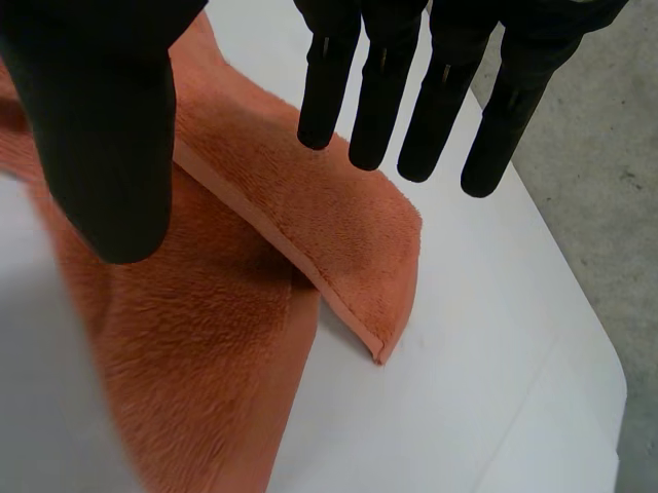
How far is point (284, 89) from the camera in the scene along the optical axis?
28.7 cm

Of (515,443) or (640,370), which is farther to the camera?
(640,370)

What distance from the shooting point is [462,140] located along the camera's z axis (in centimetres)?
46.7

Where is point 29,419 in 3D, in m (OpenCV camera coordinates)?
(-0.096, 0.058, 0.131)

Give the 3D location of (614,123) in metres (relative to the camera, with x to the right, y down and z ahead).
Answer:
(0.346, -0.143, 0.480)

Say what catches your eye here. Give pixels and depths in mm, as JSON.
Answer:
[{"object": "floor", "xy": [607, 205], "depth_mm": 504}]

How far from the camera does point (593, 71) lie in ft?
1.573

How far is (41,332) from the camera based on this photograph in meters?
0.140

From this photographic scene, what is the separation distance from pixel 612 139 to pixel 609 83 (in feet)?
0.212

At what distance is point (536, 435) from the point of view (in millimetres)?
312

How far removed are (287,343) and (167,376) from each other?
2.22 inches

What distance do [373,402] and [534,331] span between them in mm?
238

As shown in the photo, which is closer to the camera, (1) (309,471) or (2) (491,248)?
(1) (309,471)

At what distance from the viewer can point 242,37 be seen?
0.915 feet

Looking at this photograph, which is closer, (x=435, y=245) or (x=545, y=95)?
(x=435, y=245)

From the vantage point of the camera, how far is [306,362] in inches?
8.07

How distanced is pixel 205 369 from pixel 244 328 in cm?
2.4

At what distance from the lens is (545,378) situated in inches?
14.20
